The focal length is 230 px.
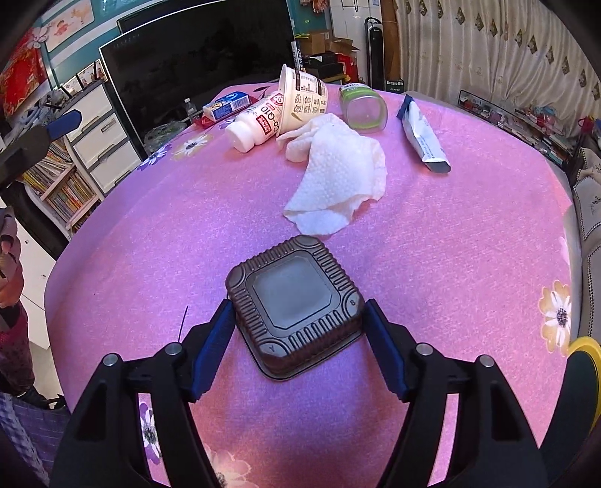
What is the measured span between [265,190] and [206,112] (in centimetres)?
27.0

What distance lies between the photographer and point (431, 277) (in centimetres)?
13.1

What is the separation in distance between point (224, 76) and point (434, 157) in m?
1.736

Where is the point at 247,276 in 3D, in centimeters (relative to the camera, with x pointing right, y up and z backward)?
(-2.5, -1.6, -11.4)

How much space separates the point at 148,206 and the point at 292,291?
0.722 feet

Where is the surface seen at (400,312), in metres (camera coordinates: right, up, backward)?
(0.060, -0.039, -0.123)

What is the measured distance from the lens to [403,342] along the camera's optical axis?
0.078 meters

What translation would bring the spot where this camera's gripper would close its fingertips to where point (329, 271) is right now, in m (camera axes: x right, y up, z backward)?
(0.015, 0.024, 0.015)

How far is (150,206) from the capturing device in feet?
0.743

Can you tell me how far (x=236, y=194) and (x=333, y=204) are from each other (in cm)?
9.2

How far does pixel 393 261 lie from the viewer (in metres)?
0.143

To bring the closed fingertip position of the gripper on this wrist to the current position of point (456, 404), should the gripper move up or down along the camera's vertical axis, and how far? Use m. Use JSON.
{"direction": "down", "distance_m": 0.053}

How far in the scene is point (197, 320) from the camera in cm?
13.9

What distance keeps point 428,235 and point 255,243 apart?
0.417ft

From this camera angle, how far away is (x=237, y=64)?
1281 mm

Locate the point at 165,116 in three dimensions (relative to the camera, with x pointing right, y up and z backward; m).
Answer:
(-0.880, 0.853, -1.169)

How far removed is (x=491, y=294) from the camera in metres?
0.114

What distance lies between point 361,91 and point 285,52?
1.861 m

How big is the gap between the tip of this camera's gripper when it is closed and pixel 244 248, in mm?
66

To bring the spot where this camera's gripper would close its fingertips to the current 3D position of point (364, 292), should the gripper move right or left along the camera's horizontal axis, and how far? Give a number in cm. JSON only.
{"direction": "right", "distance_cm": 3.9}

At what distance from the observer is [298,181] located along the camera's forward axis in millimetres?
203

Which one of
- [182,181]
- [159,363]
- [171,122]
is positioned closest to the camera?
[159,363]

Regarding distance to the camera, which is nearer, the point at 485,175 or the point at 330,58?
the point at 485,175

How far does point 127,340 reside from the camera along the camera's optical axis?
134 mm

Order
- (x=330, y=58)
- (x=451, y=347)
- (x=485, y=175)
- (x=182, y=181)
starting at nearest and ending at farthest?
(x=451, y=347)
(x=485, y=175)
(x=182, y=181)
(x=330, y=58)

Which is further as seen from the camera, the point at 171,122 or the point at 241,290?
the point at 171,122

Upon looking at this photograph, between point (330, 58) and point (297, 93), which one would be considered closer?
point (297, 93)
